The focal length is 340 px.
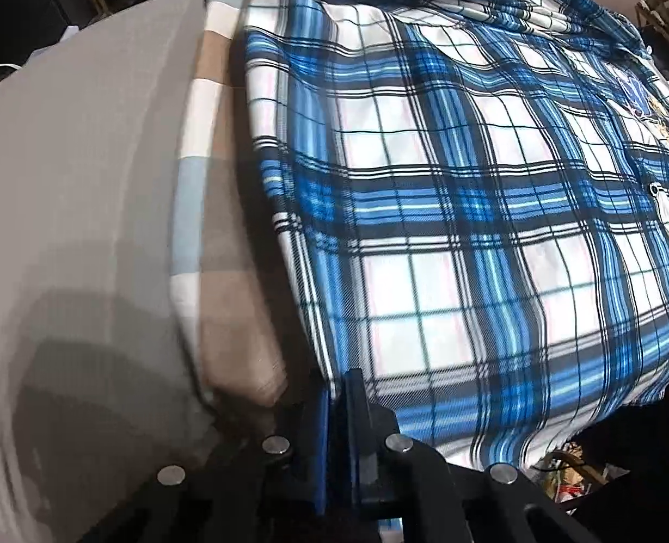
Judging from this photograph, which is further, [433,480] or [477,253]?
[477,253]

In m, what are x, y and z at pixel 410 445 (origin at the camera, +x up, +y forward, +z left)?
(-0.039, 0.068, -0.017)

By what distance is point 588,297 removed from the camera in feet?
0.379

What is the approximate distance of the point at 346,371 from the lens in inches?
4.04

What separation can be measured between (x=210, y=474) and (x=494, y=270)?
0.382ft

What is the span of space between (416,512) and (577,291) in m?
0.118

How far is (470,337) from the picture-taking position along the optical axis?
111mm

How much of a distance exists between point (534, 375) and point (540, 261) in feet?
0.154

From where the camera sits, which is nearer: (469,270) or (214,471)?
(214,471)

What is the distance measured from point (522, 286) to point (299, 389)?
9.3 centimetres

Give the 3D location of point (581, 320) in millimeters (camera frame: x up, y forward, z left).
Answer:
(-18, 113, -105)

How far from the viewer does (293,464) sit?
6.5cm

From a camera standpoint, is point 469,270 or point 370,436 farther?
point 469,270

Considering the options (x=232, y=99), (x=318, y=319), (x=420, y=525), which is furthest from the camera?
(x=232, y=99)

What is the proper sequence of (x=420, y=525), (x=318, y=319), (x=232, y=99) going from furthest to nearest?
1. (x=232, y=99)
2. (x=318, y=319)
3. (x=420, y=525)

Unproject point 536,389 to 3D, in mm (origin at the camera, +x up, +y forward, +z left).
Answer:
(-44, 107, -78)

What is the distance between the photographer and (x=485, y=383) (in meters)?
0.107

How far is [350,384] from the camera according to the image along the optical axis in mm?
95

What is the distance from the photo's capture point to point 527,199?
0.131m

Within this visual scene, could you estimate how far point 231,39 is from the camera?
146mm

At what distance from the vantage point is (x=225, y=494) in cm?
5.2

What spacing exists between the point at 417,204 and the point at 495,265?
0.127ft
